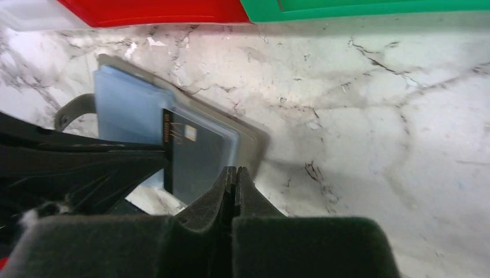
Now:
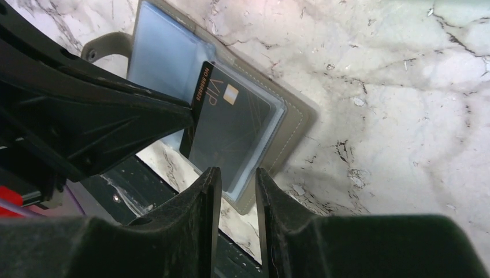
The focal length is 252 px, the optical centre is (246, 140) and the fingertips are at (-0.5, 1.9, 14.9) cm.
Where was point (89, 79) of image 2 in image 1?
[66, 148]
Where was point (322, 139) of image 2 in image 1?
[291, 164]
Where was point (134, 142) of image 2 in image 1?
[120, 190]
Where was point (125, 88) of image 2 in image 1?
[100, 148]
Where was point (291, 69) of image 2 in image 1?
[251, 106]
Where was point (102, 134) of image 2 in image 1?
[88, 191]
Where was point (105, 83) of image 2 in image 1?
[81, 148]
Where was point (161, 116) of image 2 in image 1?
[137, 164]
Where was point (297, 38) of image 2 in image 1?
[250, 79]
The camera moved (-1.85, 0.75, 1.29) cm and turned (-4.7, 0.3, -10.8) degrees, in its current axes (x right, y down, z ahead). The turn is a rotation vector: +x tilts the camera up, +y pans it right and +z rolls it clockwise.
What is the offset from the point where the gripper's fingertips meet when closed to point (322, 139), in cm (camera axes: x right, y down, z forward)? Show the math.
In image 1: (291, 164)
Lens distortion: small
Corrected for the turn = (291, 164) rotated by (4.7, -0.3, 10.8) degrees = (286, 151)
Disparity in x = 286 - 322 = -36 px
Pixels from centre = 286 - 246 = 40 px
Depth = (focal length * move right - pixels from centre * move ahead) / disparity = (252 * (-1.85) - 40 * 1.29) / (-36) = (-466.2 - 51.6) / (-36) = -517.8 / (-36) = 14.4 cm
Right of the camera = (x - centre x) * depth / focal length = (322 - 246) * 14.4 / 252 = 4.3 cm
Down from the camera = (y - centre y) * depth / focal length = (139 - 140) * 14.4 / 252 = -0.1 cm
From the fingertips = (right, down, depth) - fingertips = (4.3, -0.1, 14.4) - (-0.5, 1.9, 14.9) = (4.8, -2.0, -0.5) cm
Would the fingertips close on that exact spot? maybe
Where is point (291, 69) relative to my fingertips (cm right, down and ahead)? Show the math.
In image 1: (251, 106)
Lens distortion: small
Corrected for the turn = (251, 106) rotated by (4.7, -0.3, 10.8) degrees = (258, 86)
Disparity in x = 258 - 291 = -33 px
Pixels from centre = 258 - 246 = 12 px
Depth = (focal length * move right - pixels from centre * move ahead) / disparity = (252 * (-1.85) - 12 * 1.29) / (-33) = (-466.2 - 15.48) / (-33) = -481.68 / (-33) = 14.6 cm
Right of the camera = (x - centre x) * depth / focal length = (291 - 246) * 14.6 / 252 = 2.6 cm
Down from the camera = (y - centre y) * depth / focal length = (69 - 140) * 14.6 / 252 = -4.1 cm
From the fingertips = (right, down, depth) - fingertips = (2.6, -4.1, 14.6) - (-0.5, 1.9, 14.9) = (3.1, -6.0, -0.3) cm
Would the fingertips close on that exact spot? no
